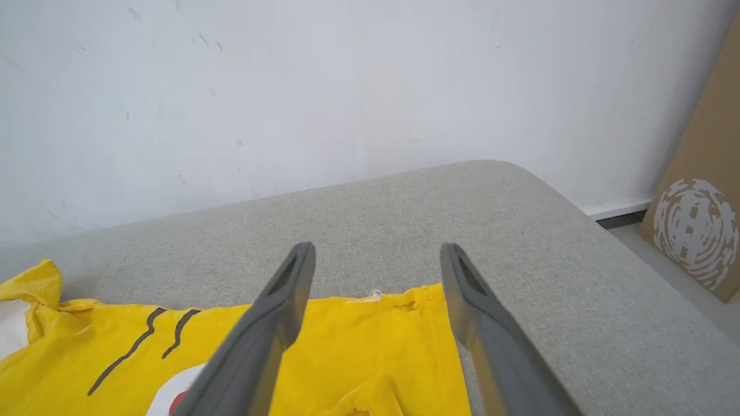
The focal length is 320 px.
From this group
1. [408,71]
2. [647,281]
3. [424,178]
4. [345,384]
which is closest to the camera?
[345,384]

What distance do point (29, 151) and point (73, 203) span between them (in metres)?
0.110

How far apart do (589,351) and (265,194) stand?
56.0 centimetres

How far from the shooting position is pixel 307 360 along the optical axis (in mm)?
236

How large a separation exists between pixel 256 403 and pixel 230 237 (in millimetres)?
354

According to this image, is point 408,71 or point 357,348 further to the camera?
point 408,71

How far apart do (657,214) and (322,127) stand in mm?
772

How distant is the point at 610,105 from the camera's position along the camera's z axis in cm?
60.5

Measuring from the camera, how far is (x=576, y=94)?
23.07 inches

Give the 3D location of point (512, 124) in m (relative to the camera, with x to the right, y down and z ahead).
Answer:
(0.277, -0.162, 0.606)

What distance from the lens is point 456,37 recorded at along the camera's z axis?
0.509m

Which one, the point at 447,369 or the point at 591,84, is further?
the point at 591,84

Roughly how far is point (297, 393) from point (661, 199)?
0.857 m

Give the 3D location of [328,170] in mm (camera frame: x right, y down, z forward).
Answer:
(-81, -71, 613)

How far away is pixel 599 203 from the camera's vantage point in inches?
29.47

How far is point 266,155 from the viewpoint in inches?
22.92

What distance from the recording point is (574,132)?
0.630 m

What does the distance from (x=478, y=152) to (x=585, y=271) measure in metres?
0.383

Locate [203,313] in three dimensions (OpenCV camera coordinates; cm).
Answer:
(-14.6, 9.3, 27.9)

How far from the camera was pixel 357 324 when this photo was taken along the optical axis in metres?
0.255

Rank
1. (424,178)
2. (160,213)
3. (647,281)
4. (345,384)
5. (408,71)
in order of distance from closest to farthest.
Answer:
(345,384) → (647,281) → (424,178) → (408,71) → (160,213)

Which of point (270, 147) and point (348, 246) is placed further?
point (270, 147)

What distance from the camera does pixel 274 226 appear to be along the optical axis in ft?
1.288
